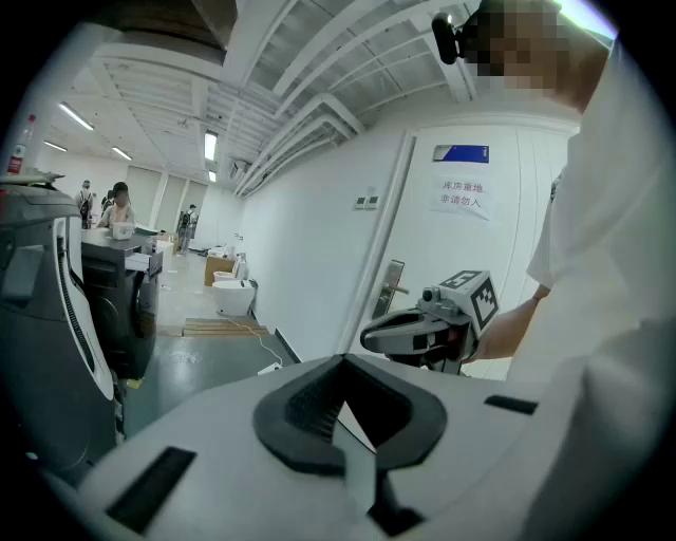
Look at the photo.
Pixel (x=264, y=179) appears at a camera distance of 10.2 feet.
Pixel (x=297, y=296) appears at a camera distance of 4.9 feet.
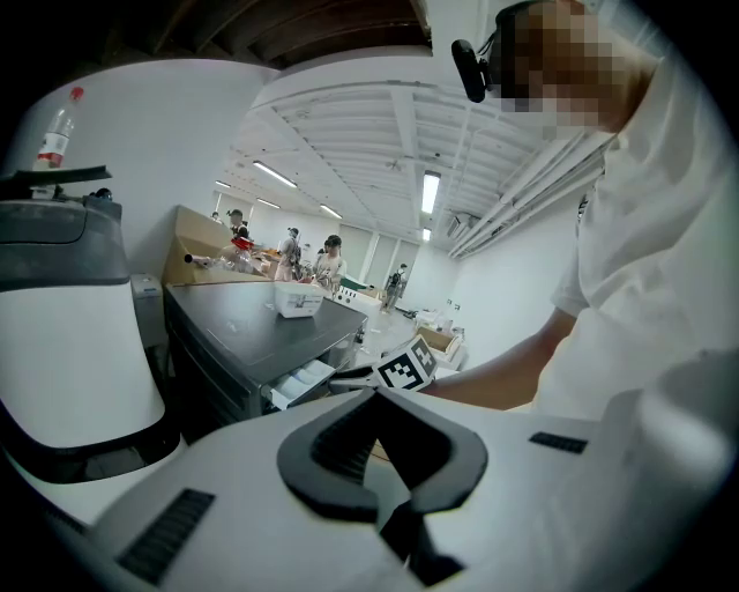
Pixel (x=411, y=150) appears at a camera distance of 5.0 feet.
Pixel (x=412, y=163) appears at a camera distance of 5.7 feet.
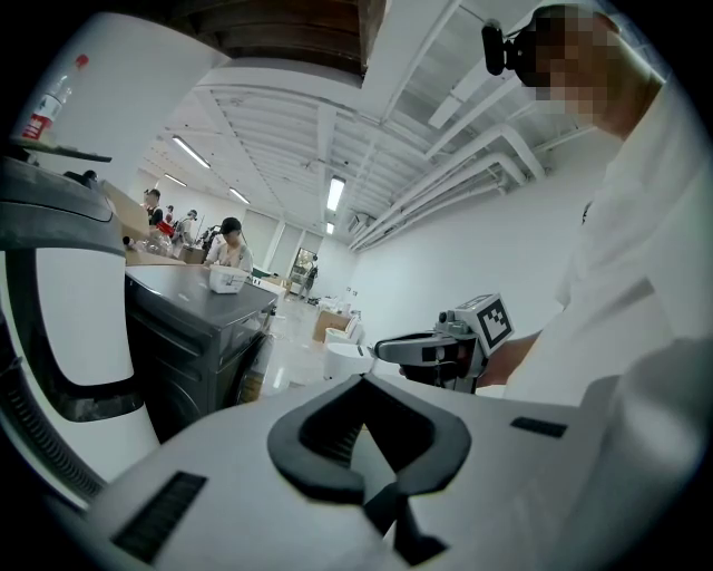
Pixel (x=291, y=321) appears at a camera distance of 11.6 feet.
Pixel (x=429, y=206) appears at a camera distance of 6.3 feet.
